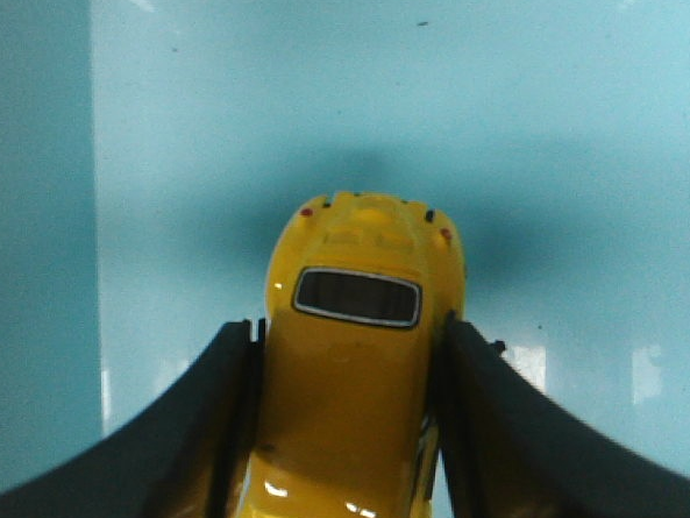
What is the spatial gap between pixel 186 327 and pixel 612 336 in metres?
0.146

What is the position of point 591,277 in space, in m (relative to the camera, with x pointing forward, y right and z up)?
(0.194, 0.083, -0.006)

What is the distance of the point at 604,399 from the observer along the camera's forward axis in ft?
0.648

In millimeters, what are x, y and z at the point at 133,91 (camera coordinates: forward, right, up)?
(198, -74, 59)

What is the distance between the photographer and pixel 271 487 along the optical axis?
0.110 metres

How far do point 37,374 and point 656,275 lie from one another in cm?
19.8

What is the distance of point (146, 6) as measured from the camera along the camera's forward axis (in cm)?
19.6

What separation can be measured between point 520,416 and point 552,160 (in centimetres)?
13.1

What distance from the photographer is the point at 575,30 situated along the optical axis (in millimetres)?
188

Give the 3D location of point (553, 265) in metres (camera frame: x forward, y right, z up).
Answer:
(0.195, 0.071, -0.002)

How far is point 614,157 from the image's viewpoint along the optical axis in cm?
19.1

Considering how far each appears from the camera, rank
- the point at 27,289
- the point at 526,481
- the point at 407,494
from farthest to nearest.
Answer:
1. the point at 27,289
2. the point at 407,494
3. the point at 526,481

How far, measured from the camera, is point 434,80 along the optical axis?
0.630ft

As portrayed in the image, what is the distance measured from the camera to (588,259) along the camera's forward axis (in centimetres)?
19.4

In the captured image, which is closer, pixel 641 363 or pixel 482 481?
pixel 482 481

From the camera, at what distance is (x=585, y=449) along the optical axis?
0.239 ft

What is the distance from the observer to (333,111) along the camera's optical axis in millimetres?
195

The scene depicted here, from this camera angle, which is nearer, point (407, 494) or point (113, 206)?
point (407, 494)

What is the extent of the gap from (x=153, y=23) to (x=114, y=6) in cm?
1.5

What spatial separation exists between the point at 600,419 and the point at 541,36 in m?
0.131

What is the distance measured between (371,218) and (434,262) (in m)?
0.018

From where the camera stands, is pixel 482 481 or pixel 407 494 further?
pixel 407 494

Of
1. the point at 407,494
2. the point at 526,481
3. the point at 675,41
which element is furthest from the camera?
the point at 675,41
